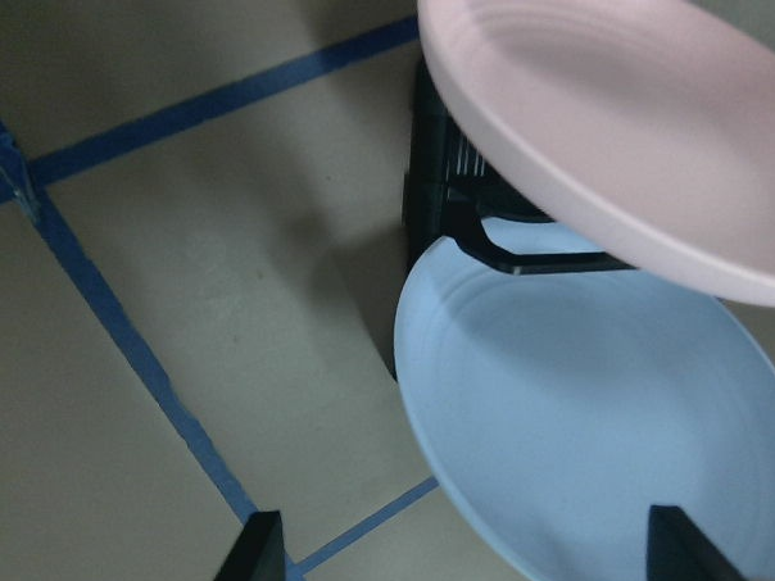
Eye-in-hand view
**Question:** The plate seen at (x=639, y=118), left or right of the fingertips, and how much, in meters?
**Answer:** Right 0.081 m.

**Question:** Along the line the hand is pointing, how far ahead of the fingertips does the plate seen at (x=639, y=118) lie, in meters?
**Answer:** 0.104 m.

**Question:** As the gripper's camera sees it, which way, up or down, to aim at the plate seen at (x=639, y=118)?
**Answer:** Up.

